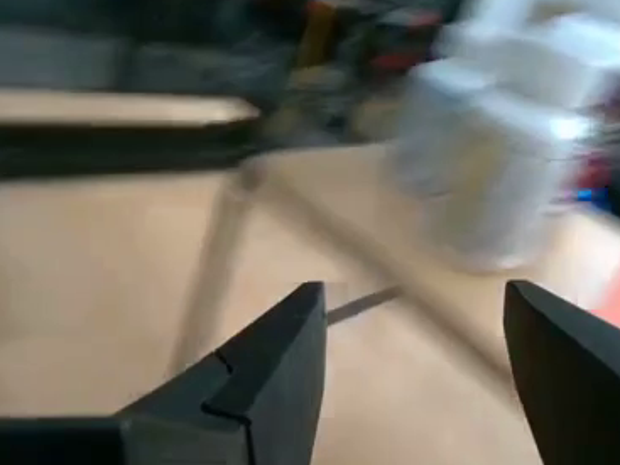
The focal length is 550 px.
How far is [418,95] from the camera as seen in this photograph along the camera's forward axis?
260 mm

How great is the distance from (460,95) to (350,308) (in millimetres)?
241

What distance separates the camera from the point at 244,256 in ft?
1.476

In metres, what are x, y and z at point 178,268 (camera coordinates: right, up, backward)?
(-0.094, -0.025, -0.414)

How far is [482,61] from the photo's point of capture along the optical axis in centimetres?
21.5

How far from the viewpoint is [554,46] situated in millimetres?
191

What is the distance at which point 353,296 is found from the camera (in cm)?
44.5

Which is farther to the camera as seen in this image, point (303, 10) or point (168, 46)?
point (168, 46)

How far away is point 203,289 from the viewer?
1.311 feet

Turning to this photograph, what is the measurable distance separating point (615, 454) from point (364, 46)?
118.30 inches

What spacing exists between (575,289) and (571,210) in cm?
10.5

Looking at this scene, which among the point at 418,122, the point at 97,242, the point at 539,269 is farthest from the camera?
the point at 97,242

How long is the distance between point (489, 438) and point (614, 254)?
0.483 feet

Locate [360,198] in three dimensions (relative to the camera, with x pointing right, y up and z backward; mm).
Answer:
(24, 16, -250)

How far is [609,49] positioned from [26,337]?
34.9 cm

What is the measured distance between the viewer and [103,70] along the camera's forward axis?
2.780 meters

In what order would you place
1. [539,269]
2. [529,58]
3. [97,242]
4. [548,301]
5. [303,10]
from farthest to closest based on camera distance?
[303,10] → [97,242] → [539,269] → [529,58] → [548,301]

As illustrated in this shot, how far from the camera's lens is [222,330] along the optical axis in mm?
372

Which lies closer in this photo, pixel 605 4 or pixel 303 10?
pixel 605 4

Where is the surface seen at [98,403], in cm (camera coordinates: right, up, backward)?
(-10.7, -8.8, -29.9)

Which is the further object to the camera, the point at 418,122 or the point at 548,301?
the point at 418,122

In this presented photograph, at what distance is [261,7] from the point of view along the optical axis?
7.516ft

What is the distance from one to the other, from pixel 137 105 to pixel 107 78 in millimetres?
2310
